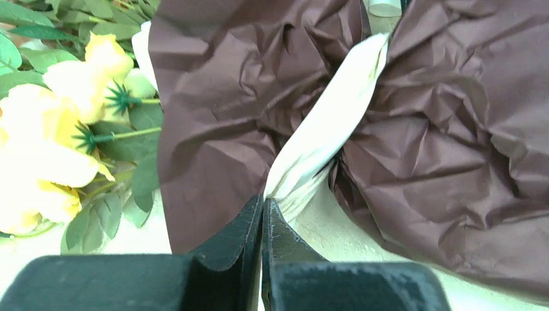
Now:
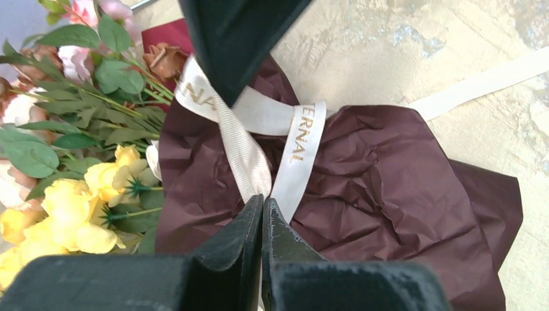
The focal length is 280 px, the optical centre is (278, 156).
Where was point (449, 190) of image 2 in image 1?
out of view
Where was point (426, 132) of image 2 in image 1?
out of view
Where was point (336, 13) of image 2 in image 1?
out of view
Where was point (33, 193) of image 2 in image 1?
out of view
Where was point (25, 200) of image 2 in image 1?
out of view
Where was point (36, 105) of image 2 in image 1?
out of view
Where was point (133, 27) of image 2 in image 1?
out of view
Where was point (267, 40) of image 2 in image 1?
moved
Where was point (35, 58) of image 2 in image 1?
out of view
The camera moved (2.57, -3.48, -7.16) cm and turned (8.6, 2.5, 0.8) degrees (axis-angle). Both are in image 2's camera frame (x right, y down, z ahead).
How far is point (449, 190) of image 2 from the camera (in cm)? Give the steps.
In image 1: out of view, so can't triangulate
Depth ≈ 20.8 cm
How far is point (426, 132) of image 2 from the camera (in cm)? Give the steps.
In image 1: out of view, so can't triangulate
Depth ≈ 21.5 cm
